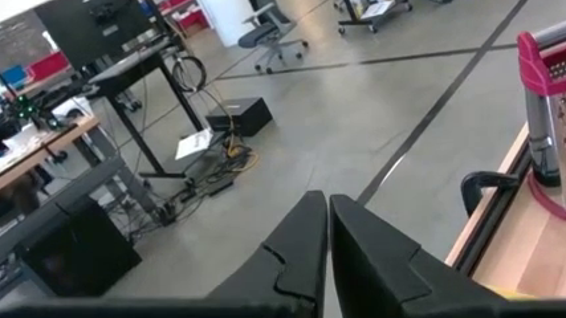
### Is the point at 235,118 nearer the camera than the point at 36,255, or is it the reverse?
The point at 36,255.

### If I'm looking through this camera, how far away is the point at 186,289?
Approx. 7.4 feet.

### Does the point at 149,255 appear deeper in the image than the point at 253,64? Yes or no?
No.

### Find the distance between the point at 36,255 and the point at 235,118.
Approx. 5.5 feet.

### Is the point at 47,217 more remote from the camera than the point at 354,93? Yes or no?
No.

